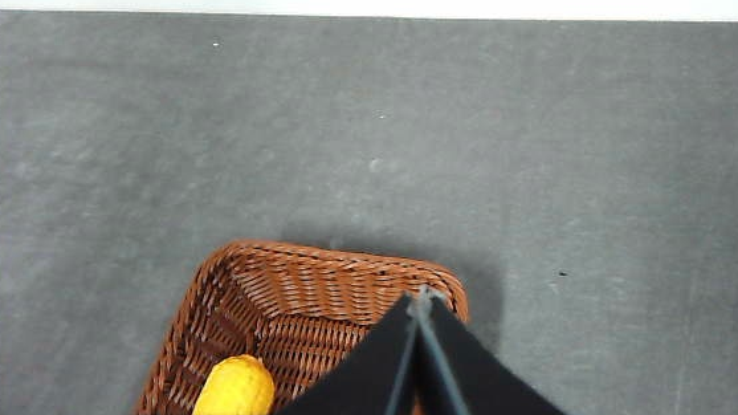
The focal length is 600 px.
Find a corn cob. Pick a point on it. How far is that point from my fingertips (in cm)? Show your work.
Where the fingertips would meet: pixel (424, 307), depth ≈ 13.4 cm
Corn cob: pixel (233, 391), depth ≈ 37.7 cm
Ahead = object depth - fingertip depth = 37.7 - 13.4 = 24.3 cm
Right of the fingertips ≈ -12.0 cm
Down from the fingertips ≈ 10.0 cm
Distance = sqrt(ahead^2 + right^2 + down^2) = sqrt(24.3^2 + (-12.0)^2 + 10.0^2) = 28.9 cm
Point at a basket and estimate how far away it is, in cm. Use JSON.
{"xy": [296, 301], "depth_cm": 44.5}
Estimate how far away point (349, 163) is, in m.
0.539
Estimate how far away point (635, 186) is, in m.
0.498
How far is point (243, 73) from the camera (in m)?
0.615
